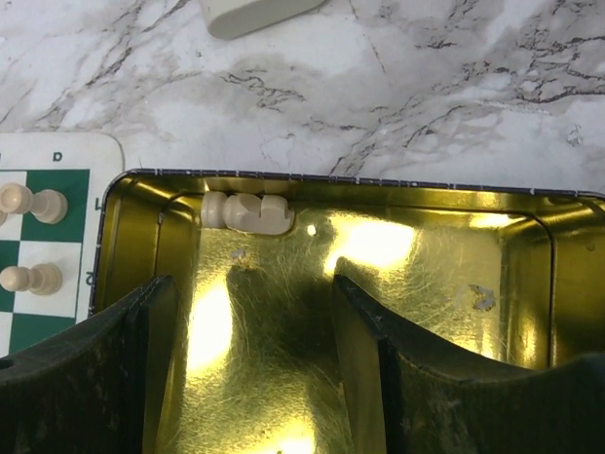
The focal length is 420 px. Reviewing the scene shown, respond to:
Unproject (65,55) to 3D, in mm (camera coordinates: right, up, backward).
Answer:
(-127, 92, -216)

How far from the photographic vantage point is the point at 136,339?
0.098m

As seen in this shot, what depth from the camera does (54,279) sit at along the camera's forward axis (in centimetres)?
19.8

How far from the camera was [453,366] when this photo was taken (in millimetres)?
72

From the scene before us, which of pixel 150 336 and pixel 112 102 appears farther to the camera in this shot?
pixel 112 102

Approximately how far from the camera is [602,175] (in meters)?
0.183

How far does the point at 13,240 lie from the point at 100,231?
0.099 metres

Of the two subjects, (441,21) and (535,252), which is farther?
(441,21)

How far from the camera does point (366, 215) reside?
0.615 ft

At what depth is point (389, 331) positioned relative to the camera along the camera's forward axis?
3.70 inches

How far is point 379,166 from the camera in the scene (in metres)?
0.193

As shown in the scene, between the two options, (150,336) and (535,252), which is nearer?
(150,336)

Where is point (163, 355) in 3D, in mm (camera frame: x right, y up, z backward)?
(-42, -39, -125)

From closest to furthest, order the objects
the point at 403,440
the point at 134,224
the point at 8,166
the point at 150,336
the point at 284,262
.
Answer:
the point at 403,440
the point at 150,336
the point at 134,224
the point at 284,262
the point at 8,166

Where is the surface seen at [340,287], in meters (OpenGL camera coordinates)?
(0.011, -0.018, -0.129)

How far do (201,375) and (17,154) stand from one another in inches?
5.96

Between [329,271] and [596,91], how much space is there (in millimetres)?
135

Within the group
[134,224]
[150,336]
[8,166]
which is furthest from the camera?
[8,166]

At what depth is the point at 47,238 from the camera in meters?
0.205

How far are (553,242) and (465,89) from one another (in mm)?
75

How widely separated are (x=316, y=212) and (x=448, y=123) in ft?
0.230

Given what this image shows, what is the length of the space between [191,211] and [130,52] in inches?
3.65

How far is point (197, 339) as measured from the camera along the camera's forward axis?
0.621 ft
